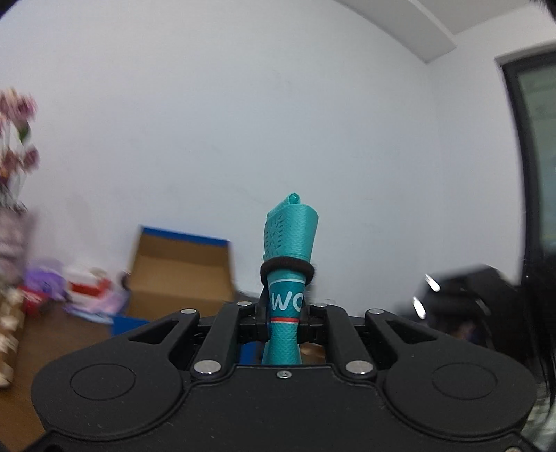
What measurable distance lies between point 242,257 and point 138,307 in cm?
44.3

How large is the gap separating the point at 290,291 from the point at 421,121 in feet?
5.066

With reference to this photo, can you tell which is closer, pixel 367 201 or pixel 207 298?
pixel 207 298

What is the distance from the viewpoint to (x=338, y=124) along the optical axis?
109.7cm

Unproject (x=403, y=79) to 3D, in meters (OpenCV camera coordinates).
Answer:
(0.724, -0.889, 1.259)

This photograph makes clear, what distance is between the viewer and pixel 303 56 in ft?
3.401

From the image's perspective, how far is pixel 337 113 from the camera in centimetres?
109.5

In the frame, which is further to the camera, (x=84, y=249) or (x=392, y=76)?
(x=392, y=76)

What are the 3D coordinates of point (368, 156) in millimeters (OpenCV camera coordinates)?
(400, -330, 1152)

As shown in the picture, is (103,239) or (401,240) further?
(401,240)

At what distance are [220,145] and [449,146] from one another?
1253 mm

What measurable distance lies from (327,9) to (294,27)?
0.363 metres

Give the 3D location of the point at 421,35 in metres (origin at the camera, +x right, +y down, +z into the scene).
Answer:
(0.913, -1.267, 1.166)

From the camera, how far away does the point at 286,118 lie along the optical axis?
1013mm

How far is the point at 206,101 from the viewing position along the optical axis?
0.896 meters

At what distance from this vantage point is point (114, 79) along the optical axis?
749 mm

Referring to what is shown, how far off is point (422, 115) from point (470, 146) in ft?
1.142

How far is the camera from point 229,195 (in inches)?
36.91

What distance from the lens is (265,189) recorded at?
38.94 inches

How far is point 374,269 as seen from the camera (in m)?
1.178

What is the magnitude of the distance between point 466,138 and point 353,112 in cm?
69.9
